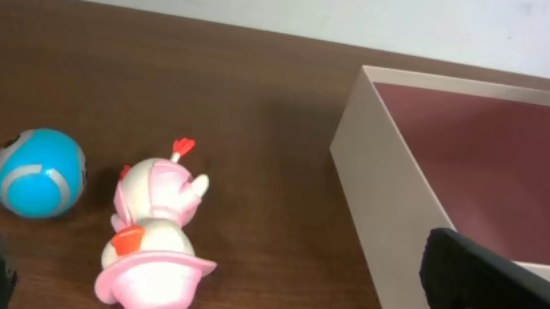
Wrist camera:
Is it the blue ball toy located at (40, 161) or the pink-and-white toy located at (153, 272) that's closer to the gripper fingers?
pink-and-white toy

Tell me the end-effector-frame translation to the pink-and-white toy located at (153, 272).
1.4 inches left, 4.3 inches down, 3.7 inches forward

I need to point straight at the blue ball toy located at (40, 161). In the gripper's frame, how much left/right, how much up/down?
4.4 inches left, 3.1 inches down

